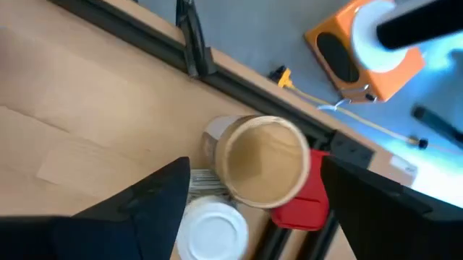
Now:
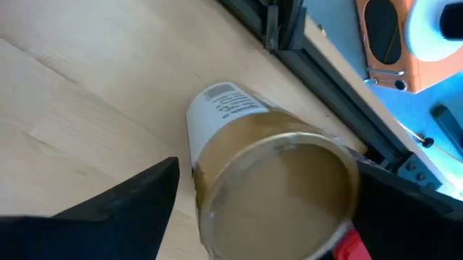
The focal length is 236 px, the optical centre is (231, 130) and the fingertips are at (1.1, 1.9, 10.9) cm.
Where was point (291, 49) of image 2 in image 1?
[209, 74]
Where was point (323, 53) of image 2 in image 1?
[237, 73]
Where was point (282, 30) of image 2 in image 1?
[198, 63]
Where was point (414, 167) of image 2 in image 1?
[342, 142]
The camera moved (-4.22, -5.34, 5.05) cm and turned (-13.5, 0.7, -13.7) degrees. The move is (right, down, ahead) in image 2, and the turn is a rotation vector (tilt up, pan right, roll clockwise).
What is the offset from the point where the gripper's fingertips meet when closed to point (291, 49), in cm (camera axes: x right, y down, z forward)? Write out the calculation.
Match in image 1: (209, 74)
Lens distortion: small
Without the rotation = (209, 74) rotated by (13.5, -0.7, 13.7) degrees = (226, 6)
Shift in x = 226 − 291 = -65 px
Pixels from centre = 226 − 231 = -5 px
Depth = (focal length × move right − pixels from centre × move ahead) ÷ shift = (236 × (-4.22) − (-5) × 5.05) ÷ (-65) = (-995.92 − (-25.25)) ÷ (-65) = -970.67 ÷ (-65) = 14.9 cm
Right of the camera = (x − centre x) × depth ÷ focal length = (291 − 231) × 14.9 ÷ 236 = 3.8 cm
Down from the camera = (y − centre y) × depth ÷ focal length = (49 − 130) × 14.9 ÷ 236 = -5.1 cm
Offset = (right, down, depth) − fingertips = (3.8, -5.1, 14.9) − (1.1, 1.9, 10.9) = (2.7, -7.0, 4.0) cm
Between the fingers? no
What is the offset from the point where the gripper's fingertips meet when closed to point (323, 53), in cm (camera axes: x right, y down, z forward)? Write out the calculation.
Match in image 1: (237, 73)
Lens distortion: small
Without the rotation = (237, 73) rotated by (13.5, -0.7, 13.7) degrees = (256, 13)
Shift in x = 256 − 323 = -67 px
Pixels from centre = 256 − 231 = 25 px
Depth = (focal length × move right − pixels from centre × move ahead) ÷ shift = (236 × (-4.22) − 25 × 5.05) ÷ (-67) = (-995.92 − 126.25) ÷ (-67) = -1122.17 ÷ (-67) = 16.7 cm
Right of the camera = (x − centre x) × depth ÷ focal length = (323 − 231) × 16.7 ÷ 236 = 6.5 cm
Down from the camera = (y − centre y) × depth ÷ focal length = (53 − 130) × 16.7 ÷ 236 = -5.4 cm
Offset = (right, down, depth) − fingertips = (6.5, -5.4, 16.7) − (1.1, 1.9, 10.9) = (5.4, -7.3, 5.8) cm
Between the fingers? no
